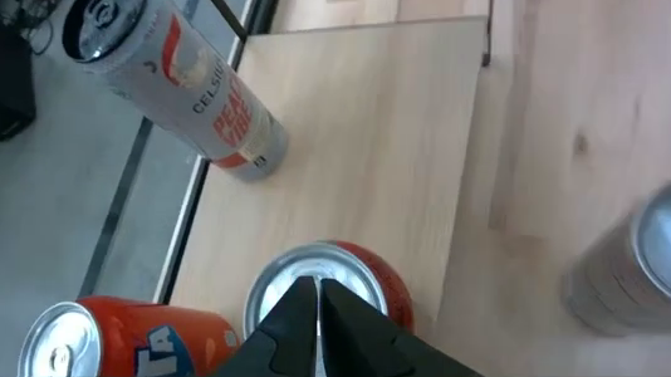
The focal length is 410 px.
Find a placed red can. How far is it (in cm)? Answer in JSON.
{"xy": [102, 338], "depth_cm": 18.4}
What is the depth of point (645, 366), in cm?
22.8
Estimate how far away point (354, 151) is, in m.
0.290
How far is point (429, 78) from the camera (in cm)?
28.1
